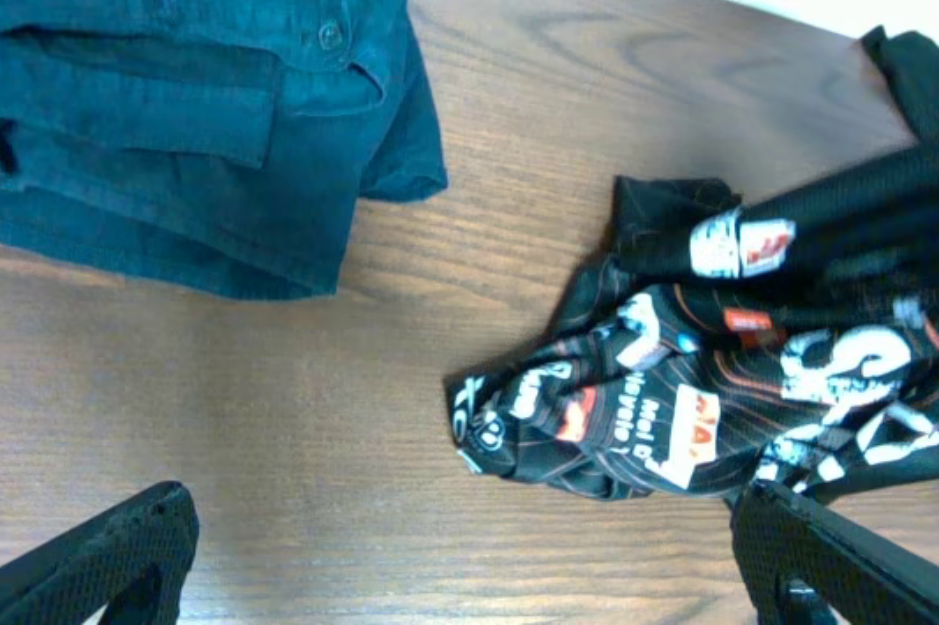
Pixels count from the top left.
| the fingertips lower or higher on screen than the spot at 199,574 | higher |
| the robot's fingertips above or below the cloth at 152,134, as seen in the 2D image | below |
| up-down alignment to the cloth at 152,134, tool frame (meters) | 0.027 up |
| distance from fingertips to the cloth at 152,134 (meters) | 0.268 |
